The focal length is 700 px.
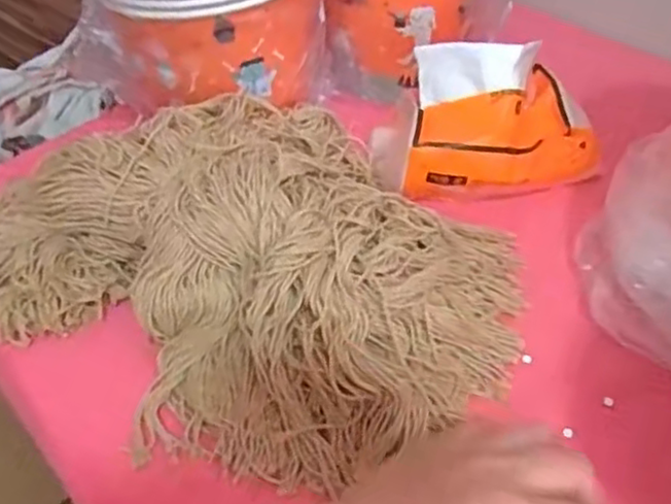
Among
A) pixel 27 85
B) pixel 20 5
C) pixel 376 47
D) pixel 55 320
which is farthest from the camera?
pixel 20 5

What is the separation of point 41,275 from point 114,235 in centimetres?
5.4

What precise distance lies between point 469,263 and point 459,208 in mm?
78

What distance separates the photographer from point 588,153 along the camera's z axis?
490mm

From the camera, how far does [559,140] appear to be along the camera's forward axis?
49.3 centimetres

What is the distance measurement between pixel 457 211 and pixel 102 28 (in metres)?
0.287

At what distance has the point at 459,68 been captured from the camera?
1.532 ft

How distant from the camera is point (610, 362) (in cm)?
40.2

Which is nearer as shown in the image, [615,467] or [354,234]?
[615,467]

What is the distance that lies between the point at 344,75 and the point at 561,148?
20.9 cm

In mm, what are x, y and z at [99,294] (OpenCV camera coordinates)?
(-151, 27, 448)

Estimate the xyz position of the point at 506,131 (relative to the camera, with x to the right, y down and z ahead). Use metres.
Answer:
(0.115, -0.081, 0.471)

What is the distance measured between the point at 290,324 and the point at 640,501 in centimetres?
19.4

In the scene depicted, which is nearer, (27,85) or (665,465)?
(665,465)

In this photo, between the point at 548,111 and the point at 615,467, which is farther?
the point at 548,111

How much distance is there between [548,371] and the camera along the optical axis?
1.324ft

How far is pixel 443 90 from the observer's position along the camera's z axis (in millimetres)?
486

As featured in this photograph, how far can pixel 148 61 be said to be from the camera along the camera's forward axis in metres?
0.504

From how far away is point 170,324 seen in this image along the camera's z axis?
1.344ft

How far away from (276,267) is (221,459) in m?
0.105

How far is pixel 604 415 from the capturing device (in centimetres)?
38.0

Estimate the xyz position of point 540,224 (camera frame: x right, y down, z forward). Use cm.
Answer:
(14.1, -1.9, 48.2)

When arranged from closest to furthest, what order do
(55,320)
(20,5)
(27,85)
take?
(55,320) < (27,85) < (20,5)
